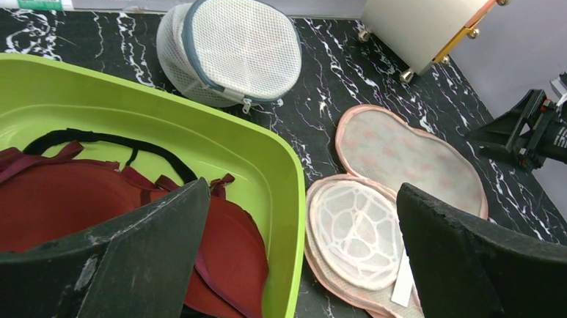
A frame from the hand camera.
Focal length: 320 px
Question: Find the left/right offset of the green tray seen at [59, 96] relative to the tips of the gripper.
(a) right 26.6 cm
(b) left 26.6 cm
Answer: (b)

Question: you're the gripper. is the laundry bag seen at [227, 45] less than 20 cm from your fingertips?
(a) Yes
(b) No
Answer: (b)

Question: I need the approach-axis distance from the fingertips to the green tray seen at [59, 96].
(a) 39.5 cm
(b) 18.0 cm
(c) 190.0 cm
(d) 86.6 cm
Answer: (b)

